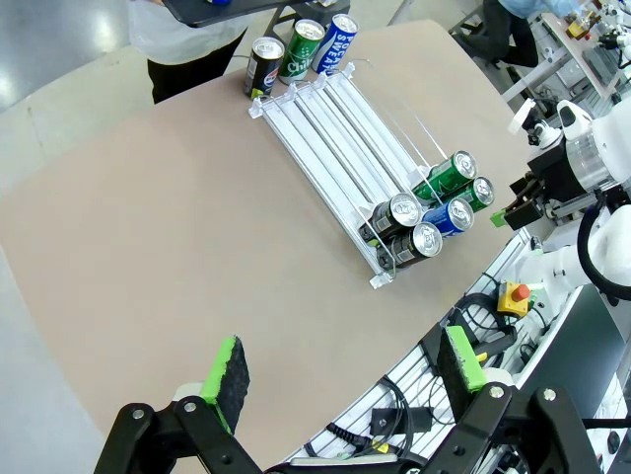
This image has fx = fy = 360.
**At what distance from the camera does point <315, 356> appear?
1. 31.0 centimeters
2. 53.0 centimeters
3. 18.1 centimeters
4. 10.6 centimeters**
2

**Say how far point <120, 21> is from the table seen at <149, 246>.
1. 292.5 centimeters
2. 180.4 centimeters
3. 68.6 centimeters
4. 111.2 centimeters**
2

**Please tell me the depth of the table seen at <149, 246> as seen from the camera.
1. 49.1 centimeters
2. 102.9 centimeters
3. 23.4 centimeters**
1

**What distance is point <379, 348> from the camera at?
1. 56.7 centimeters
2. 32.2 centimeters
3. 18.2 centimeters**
1

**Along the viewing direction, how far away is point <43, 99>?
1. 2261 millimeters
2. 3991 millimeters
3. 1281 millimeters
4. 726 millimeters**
3

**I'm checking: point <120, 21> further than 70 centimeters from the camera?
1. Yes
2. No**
1

